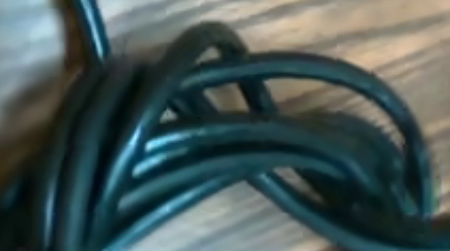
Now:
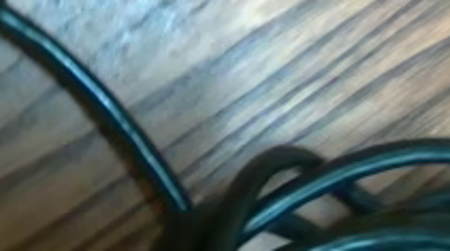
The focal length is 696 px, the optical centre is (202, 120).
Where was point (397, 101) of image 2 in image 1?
[311, 28]
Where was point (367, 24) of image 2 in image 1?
out of view
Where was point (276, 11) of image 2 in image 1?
out of view
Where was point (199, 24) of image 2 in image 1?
out of view
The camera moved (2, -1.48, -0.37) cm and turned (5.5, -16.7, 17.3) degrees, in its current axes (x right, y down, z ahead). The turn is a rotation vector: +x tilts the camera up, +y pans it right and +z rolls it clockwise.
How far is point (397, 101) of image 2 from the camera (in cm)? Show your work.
Match in image 1: (311, 28)
Lens distortion: small
Without the rotation = (311, 28) rotated by (-5.5, 16.7, -17.3) degrees = (504, 27)
Disparity in x = 504 - 397 = 107 px
Pixels from centre = 504 - 202 = 302 px
Depth = (focal length * move right - pixels from centre * move ahead) / disparity = (696 * 2 - 302 * (-0.37)) / 107 = (1392 - (-111.74)) / 107 = 1503.74 / 107 = 14.1 cm
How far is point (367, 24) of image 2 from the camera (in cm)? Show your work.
Match in image 1: out of view, so can't triangulate
Depth by eye: about 14.2 cm
